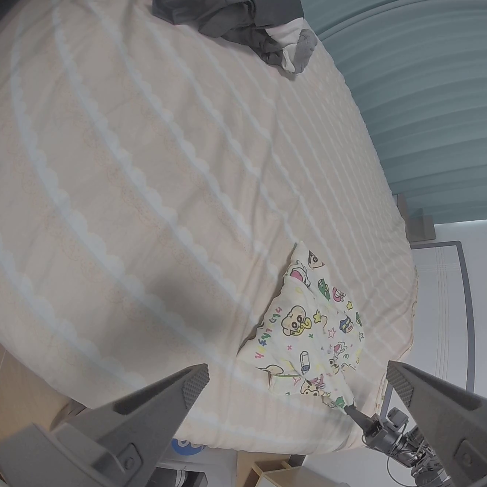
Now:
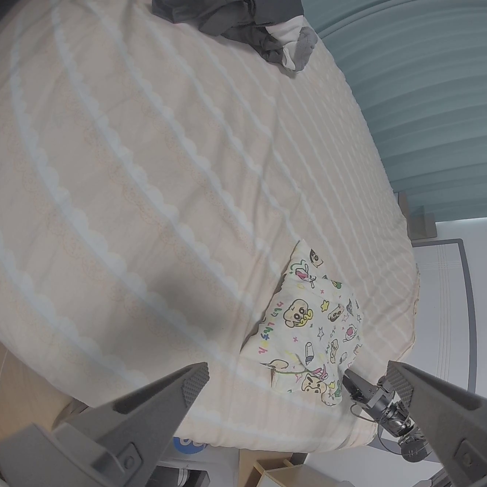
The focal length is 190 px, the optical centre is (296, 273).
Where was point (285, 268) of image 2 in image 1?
[283, 270]
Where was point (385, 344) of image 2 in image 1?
[383, 346]
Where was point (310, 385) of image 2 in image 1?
[309, 388]
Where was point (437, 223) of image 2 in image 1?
[436, 226]
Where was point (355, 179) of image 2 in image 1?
[354, 181]
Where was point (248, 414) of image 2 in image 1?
[246, 416]
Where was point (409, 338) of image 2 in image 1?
[407, 340]
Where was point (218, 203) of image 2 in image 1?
[216, 205]
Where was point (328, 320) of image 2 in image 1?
[325, 324]
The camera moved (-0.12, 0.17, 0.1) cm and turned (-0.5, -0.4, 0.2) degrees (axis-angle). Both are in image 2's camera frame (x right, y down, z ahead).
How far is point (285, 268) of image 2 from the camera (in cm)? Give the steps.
Match in image 1: (283, 270)
Lens distortion: small
Corrected for the turn = (283, 270) rotated by (0.5, 0.4, -0.2) degrees = (284, 268)
Parallax in x = 284 − 285 = -1 px, too small to triangulate
Depth ≈ 31.7 cm
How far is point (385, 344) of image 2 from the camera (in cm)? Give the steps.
Match in image 1: (383, 346)
Lens distortion: too large to triangulate
Depth ≈ 67.3 cm
